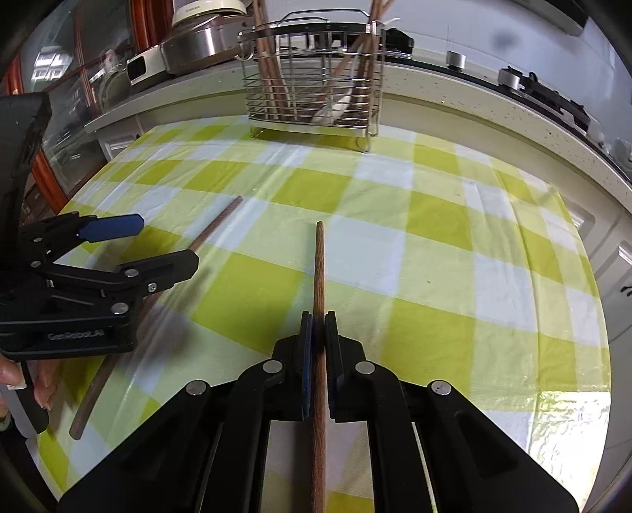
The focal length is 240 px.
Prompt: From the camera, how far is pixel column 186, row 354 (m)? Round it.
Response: 0.12 meters.

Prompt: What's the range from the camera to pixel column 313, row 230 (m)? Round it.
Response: 0.18 meters.

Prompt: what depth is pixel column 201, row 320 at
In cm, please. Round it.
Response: 14 centimeters.

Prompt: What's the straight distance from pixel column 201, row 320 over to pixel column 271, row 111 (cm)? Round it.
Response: 25 centimeters.

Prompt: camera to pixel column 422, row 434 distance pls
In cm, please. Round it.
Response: 6 centimeters.

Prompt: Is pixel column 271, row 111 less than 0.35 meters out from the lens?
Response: Yes.

